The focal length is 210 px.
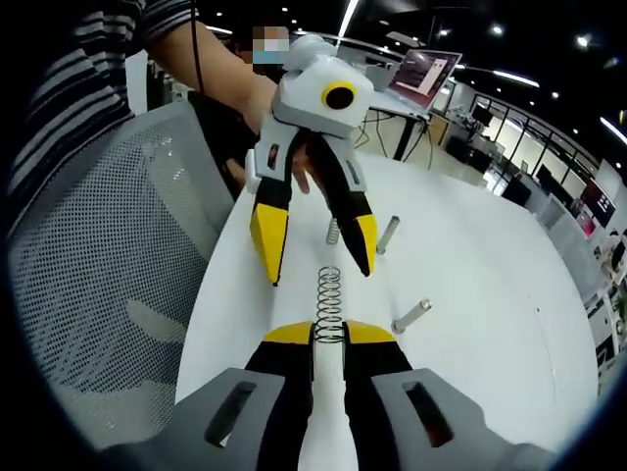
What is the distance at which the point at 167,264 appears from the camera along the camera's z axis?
0.176 metres

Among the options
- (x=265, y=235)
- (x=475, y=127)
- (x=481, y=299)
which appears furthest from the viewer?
(x=475, y=127)

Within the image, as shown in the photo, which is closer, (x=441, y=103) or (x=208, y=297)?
(x=208, y=297)

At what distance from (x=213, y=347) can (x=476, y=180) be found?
4.404m

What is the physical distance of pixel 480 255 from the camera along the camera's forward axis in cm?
31.7

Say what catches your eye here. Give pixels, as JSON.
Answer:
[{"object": "spring", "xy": [330, 295]}, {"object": "grey mesh chair", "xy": [109, 255]}]

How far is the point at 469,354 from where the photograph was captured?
0.569 ft

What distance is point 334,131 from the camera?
169 millimetres

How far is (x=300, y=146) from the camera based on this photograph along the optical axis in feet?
0.612

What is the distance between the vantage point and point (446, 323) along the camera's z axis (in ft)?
0.677

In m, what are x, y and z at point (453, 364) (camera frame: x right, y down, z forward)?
(0.150, 0.150, 0.166)

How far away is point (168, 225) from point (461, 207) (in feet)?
1.937

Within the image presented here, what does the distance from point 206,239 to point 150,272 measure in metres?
0.096

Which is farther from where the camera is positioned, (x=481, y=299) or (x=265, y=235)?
(x=481, y=299)

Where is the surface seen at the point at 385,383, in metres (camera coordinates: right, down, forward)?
(0.020, 0.048, 0.051)

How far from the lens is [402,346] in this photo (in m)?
0.181

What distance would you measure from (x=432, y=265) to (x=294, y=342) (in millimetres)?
260

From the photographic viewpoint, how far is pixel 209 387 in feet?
0.148
